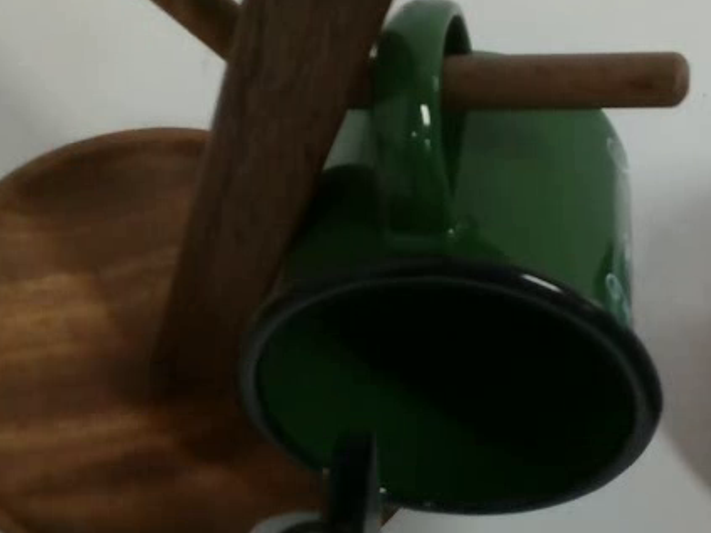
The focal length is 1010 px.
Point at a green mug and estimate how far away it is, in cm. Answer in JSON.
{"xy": [447, 318], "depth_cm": 27.9}
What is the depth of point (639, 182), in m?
0.429
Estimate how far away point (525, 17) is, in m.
0.449
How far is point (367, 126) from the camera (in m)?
0.209
